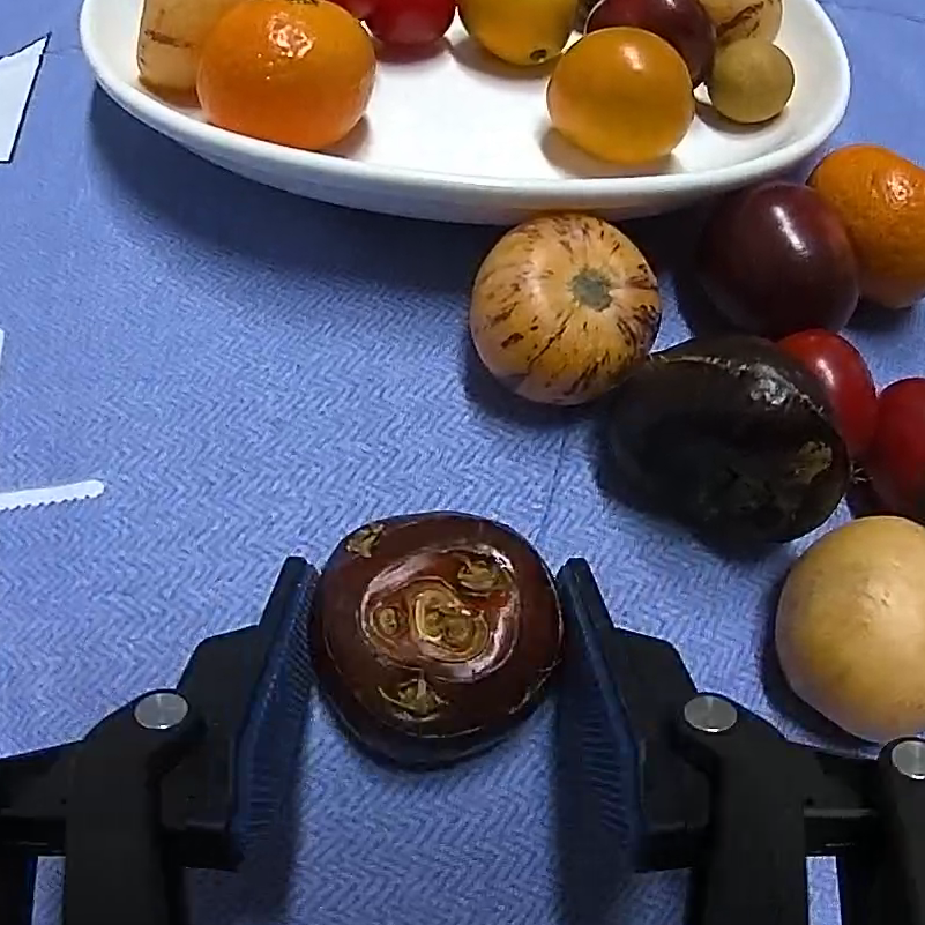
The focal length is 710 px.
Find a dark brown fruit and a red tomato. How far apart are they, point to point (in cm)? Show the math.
Dark brown fruit: pixel (438, 625), depth ≈ 10.5 cm
Red tomato: pixel (849, 386), depth ≈ 12.6 cm
Offset across the image ≈ 9.1 cm
Depth offset = 12.6 - 10.5 = 2.1 cm
Distance = √(offset across the image² + depth offset²) = √(9.1² + 2.1²) = 9.3 cm
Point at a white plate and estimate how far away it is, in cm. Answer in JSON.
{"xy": [457, 141], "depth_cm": 18.7}
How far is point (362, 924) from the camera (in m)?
0.09
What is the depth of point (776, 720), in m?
0.12
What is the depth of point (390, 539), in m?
0.11
